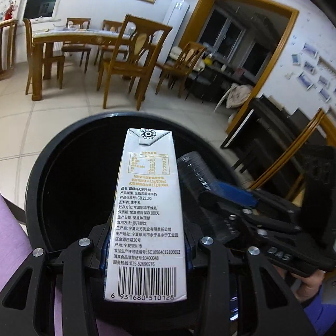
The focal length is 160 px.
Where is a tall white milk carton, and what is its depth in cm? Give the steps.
Position in the image: (148, 207)
Edge pixels: (111, 215), (182, 215)
Apparent span = 182 - 111 = 71 px
Real span ~ 3.9 cm
Depth = focal length * real span / apparent span = 160 * 3.9 / 71 = 8.8 cm
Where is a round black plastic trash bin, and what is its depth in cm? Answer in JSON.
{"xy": [38, 186], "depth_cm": 11.8}
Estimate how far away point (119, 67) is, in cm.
125.4
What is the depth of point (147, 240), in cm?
7.6
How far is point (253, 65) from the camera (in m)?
3.182
